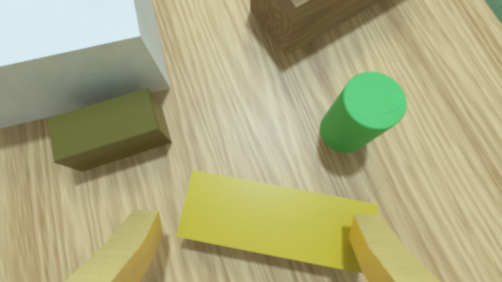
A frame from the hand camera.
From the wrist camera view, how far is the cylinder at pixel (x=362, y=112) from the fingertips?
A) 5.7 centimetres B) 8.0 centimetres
A
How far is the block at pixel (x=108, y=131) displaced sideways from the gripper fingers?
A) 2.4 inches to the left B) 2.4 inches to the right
A
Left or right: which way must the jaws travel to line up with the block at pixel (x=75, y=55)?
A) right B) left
B
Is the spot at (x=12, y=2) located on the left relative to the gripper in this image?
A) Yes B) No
A
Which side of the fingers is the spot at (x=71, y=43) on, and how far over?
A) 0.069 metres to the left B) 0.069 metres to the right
A
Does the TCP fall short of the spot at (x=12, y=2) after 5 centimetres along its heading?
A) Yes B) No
B
